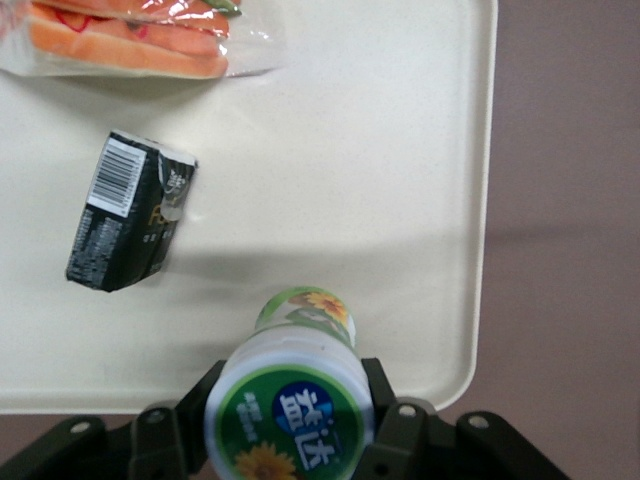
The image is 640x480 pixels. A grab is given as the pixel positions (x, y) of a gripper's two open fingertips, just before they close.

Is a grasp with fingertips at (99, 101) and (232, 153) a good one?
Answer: No

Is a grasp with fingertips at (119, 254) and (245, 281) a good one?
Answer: No

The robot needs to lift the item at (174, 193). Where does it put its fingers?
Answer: [[75, 186], [203, 249]]

